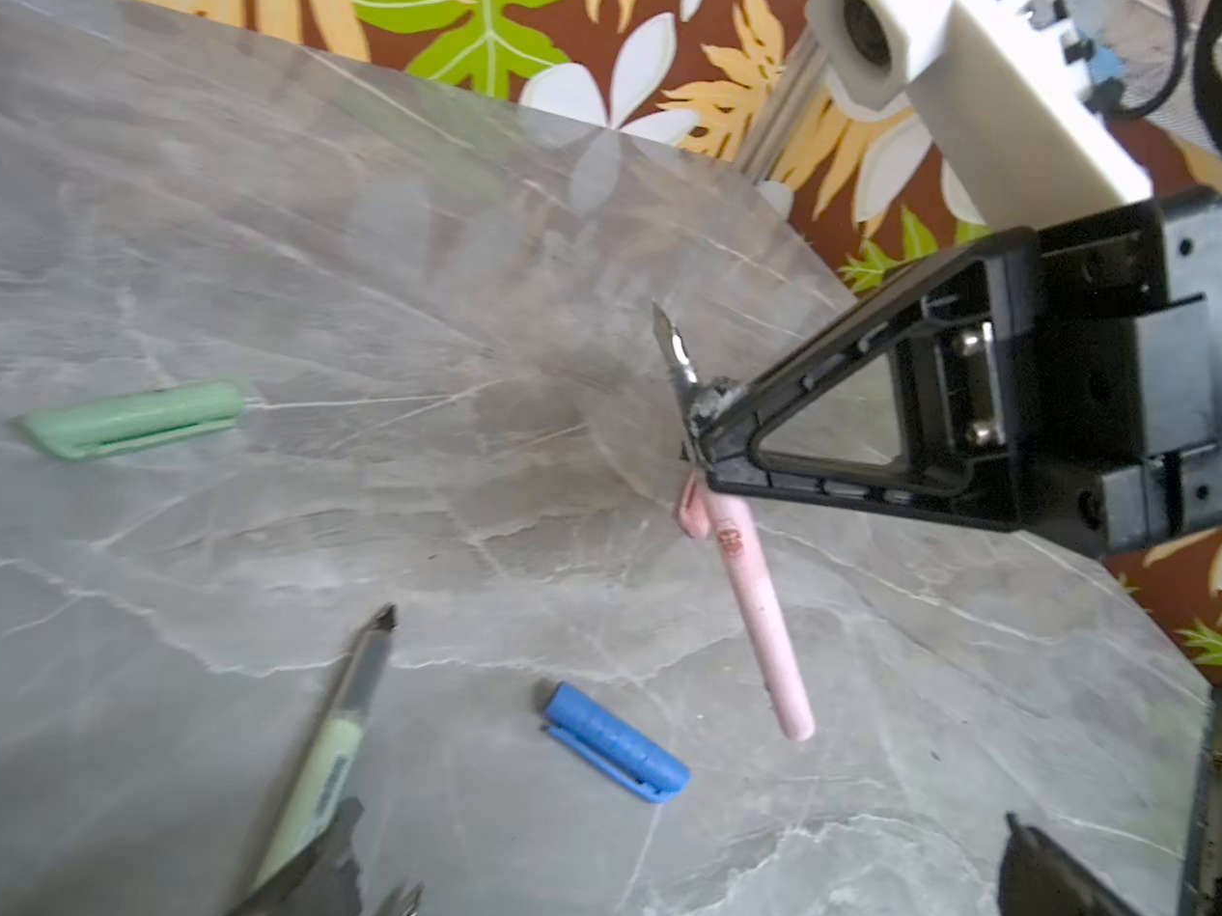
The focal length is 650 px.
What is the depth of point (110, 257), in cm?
25.8
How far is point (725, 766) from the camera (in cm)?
26.4
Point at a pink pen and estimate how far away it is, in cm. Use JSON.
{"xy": [759, 621], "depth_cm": 18.4}
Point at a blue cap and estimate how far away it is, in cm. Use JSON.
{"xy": [617, 745], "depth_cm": 23.3}
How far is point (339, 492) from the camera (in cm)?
24.8
